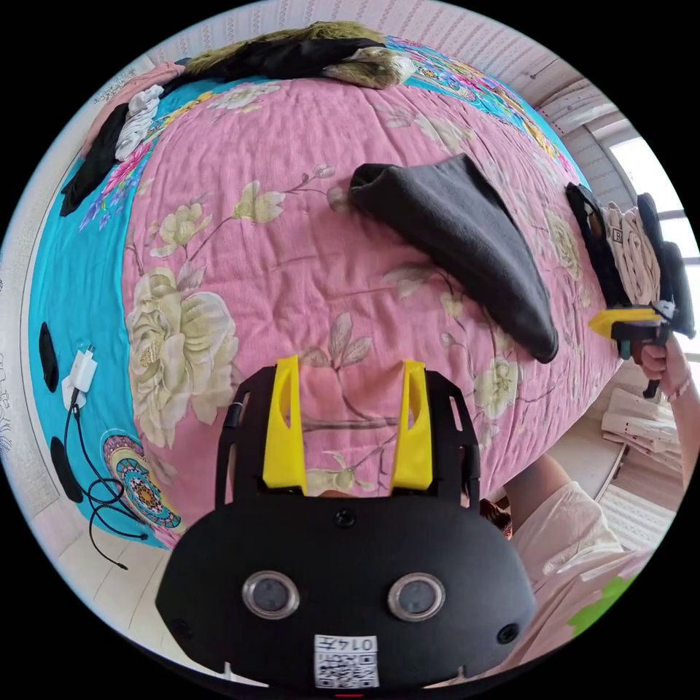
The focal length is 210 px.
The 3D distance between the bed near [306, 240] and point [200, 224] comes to 11.4 cm.
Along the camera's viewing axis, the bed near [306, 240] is 16.5 cm out.
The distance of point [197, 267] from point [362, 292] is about 16.0 cm.
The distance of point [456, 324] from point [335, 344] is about 12.0 cm.
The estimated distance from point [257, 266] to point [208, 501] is 23.9 cm.
